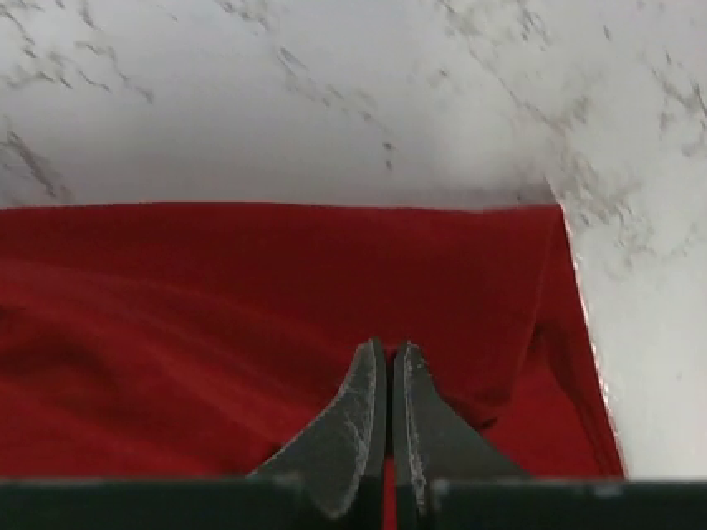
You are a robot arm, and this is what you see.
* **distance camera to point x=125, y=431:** 9.8 inches
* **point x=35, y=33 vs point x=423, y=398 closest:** point x=423, y=398
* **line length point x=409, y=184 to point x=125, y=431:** 5.6 inches
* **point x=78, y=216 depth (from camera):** 9.2 inches
